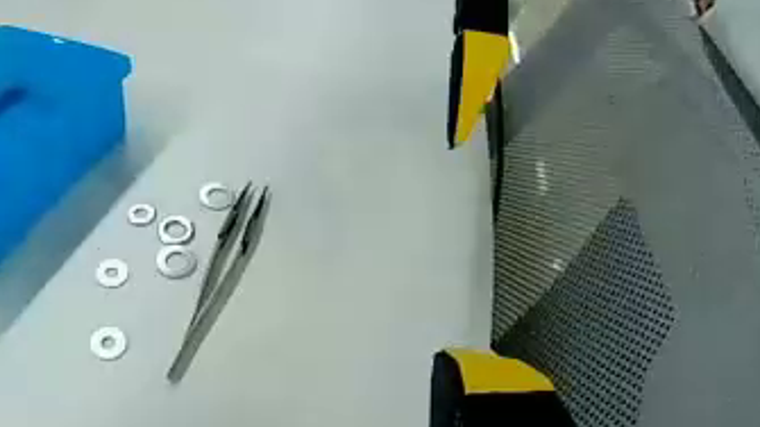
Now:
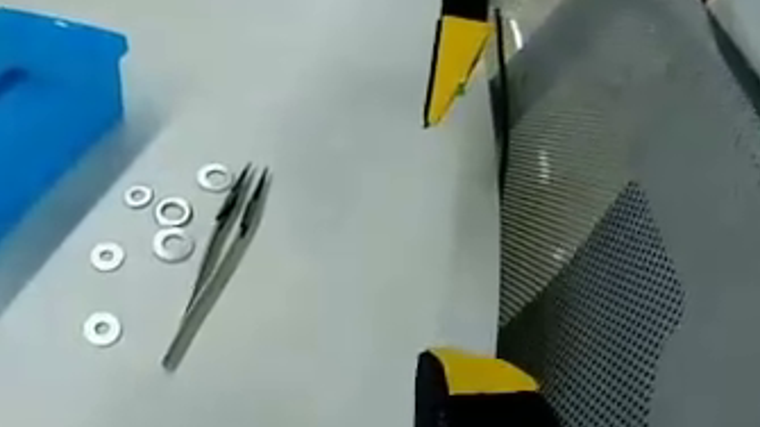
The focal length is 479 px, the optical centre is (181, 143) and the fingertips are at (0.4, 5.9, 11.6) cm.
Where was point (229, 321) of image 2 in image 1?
[232, 336]
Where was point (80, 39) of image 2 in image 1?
[84, 59]
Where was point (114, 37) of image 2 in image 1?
[118, 58]
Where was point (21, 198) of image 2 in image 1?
[26, 215]
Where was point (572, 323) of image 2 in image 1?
[563, 337]
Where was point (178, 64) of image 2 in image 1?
[179, 84]
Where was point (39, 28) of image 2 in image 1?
[43, 46]
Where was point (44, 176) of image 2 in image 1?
[48, 193]
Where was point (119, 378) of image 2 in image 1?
[124, 389]
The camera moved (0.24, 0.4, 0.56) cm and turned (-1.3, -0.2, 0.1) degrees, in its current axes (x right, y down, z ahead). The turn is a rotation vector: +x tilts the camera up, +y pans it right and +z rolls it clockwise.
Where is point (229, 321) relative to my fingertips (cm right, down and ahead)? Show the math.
Match in image 1: (232, 336)
Lens distortion: small
Without the rotation = (232, 336) rotated by (1.3, 0.2, -0.1) degrees = (234, 323)
Parallax in x = 234 - 229 = 5 px, too small to triangulate
Estimated depth ≈ 19.4 cm
Right of the camera ≈ 2.0 cm
Down from the camera ≈ 7.6 cm
Offset = (right, down, depth) - fingertips = (2.0, 7.6, 19.4) - (0.4, 5.9, 11.6) = (1.6, 1.7, 7.8) cm
Between the fingers? no
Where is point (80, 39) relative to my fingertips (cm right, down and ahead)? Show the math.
Match in image 1: (84, 59)
Lens distortion: small
Without the rotation = (84, 59) rotated by (1.3, 0.2, -0.1) degrees = (85, 48)
Parallax in y = 48 - 39 = 9 px, too small to triangulate
Estimated depth ≈ 28.8 cm
Right of the camera ≈ -6.3 cm
Down from the camera ≈ -6.4 cm
Offset = (right, down, depth) - fingertips = (-6.3, -6.4, 28.8) - (0.4, 5.9, 11.6) = (-6.7, -12.3, 17.2) cm
Between the fingers? no
